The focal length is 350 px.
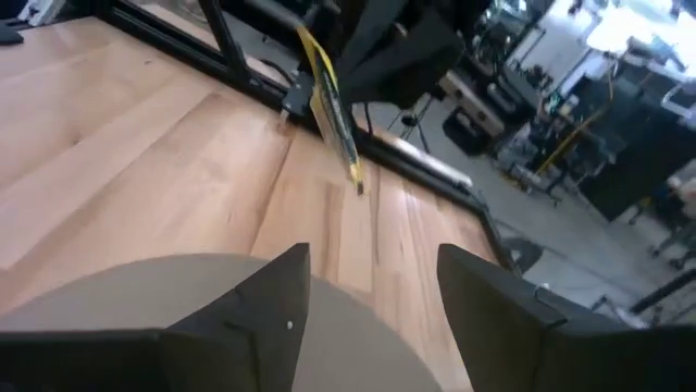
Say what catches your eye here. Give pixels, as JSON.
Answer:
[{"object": "yellow packet", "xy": [331, 109]}]

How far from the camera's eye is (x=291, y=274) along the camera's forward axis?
8.1 centimetres

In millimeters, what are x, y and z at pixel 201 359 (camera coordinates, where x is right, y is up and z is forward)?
(-16, -18, 39)

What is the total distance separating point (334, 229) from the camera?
43.0 centimetres

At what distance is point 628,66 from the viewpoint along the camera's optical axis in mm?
4283

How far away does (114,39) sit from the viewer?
498 mm

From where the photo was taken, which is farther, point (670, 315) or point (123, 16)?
point (670, 315)

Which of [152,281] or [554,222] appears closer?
[152,281]

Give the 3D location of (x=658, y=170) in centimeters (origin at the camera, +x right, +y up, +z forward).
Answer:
(380.8, 33.8, 425.2)

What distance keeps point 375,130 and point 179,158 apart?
1.447 feet

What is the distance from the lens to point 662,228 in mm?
4300

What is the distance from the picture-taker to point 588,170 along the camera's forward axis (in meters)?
4.599

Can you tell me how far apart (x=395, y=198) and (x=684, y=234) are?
541.4 cm

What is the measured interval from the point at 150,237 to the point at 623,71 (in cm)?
562.4

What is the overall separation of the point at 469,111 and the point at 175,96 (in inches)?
15.72

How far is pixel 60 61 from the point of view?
400 millimetres

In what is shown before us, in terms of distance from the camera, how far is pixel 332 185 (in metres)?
0.502

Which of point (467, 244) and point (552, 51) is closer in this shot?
point (467, 244)
